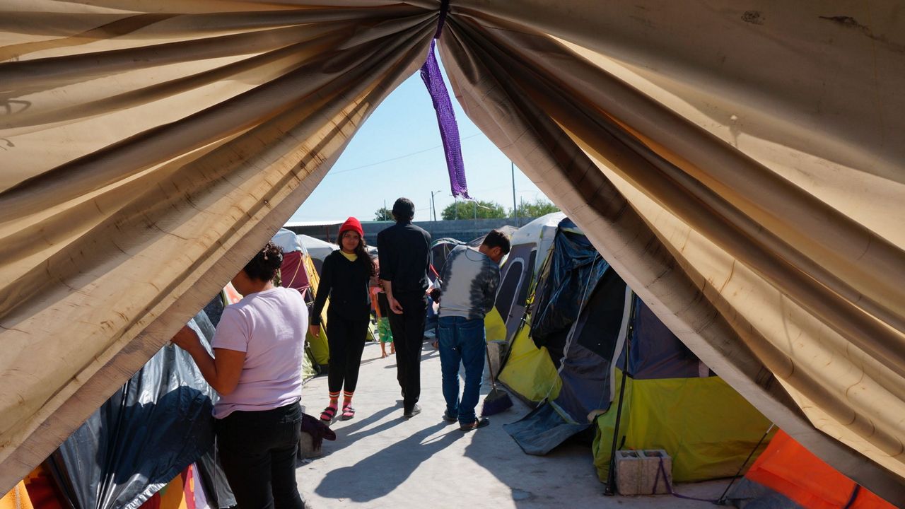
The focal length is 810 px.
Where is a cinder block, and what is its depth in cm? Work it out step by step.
Position in the image: (643, 472)
Edges: (616, 473), (672, 471)
Size in pixels = sqrt((672 - 616)**2 + (473 - 471)**2) = 56 px
Real size ~ 28.9 cm
Depth = focal length * real size / size in pixels = 810 * 28.9 / 56 = 418.0 cm
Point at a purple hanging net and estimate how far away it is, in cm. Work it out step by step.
Position in the image: (446, 123)
Edges: (432, 42), (464, 197)
Size in pixels = sqrt((464 - 432)**2 + (197 - 42)**2) = 158 px
Real size ~ 52.2 cm
Depth = focal length * real size / size in pixels = 810 * 52.2 / 158 = 267.6 cm
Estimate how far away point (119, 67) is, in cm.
202.9
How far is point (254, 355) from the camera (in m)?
3.002
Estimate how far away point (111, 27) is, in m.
2.023
